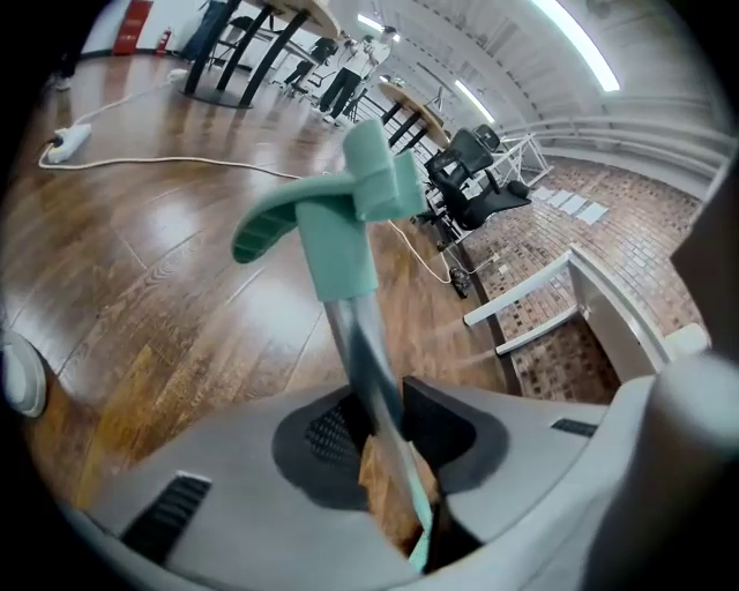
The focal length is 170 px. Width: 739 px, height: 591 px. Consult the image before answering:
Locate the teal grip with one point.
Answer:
(346, 219)

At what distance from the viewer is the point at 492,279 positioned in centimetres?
166.4

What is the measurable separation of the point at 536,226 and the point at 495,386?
70.01 inches

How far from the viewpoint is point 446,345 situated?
68.6cm

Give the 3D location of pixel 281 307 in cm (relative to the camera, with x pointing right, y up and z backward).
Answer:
(-20.2, -3.4, -32.9)

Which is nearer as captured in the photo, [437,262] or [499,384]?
[499,384]

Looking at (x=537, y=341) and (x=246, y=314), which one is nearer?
(x=246, y=314)

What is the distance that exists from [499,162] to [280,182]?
2665 millimetres

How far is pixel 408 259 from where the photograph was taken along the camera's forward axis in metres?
0.90

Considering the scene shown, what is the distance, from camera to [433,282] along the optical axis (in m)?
0.97

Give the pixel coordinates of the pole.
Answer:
(364, 346)

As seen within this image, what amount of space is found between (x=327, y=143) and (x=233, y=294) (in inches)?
60.18

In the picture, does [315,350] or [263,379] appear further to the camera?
[315,350]

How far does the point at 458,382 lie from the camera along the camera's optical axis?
60.0 cm

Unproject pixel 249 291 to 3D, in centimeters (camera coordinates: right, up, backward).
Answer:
(-25.6, -0.1, -29.8)

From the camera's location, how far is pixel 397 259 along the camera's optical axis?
31.92 inches

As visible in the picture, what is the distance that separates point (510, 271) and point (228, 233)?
6.726ft

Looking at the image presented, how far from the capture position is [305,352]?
12.41 inches

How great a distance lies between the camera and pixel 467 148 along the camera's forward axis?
1.43m
